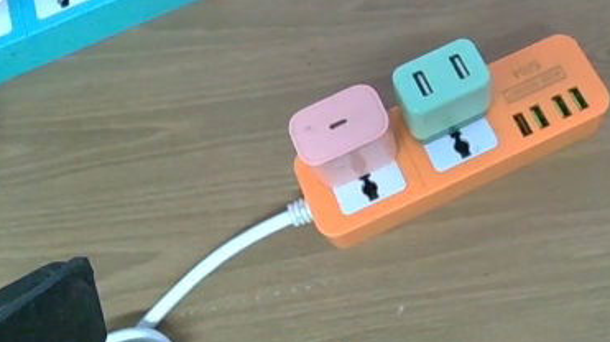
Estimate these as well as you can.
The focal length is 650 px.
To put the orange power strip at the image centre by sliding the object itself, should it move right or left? Left
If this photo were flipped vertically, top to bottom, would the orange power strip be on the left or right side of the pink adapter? Right
